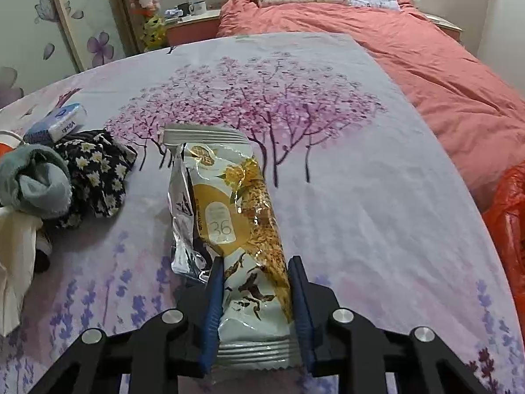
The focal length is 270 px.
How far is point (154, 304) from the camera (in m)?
0.120
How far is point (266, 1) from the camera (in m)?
1.470
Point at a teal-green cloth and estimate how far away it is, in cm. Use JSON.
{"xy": [33, 180], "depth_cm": 10.3}
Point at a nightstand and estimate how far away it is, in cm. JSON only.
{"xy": [449, 28], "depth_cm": 149.3}
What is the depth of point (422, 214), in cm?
13.9
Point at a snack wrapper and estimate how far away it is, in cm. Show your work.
Position in the image: (219, 198)
Opposite edges: (172, 254), (279, 238)
Size in pixels = sqrt((279 - 172)^2 + (254 - 238)^2) = 108 px
Actual size ≈ 5.2 cm
Distance from the camera = focal length * actual size / size in pixels = 270 * 5.2 / 108 = 13.0 cm
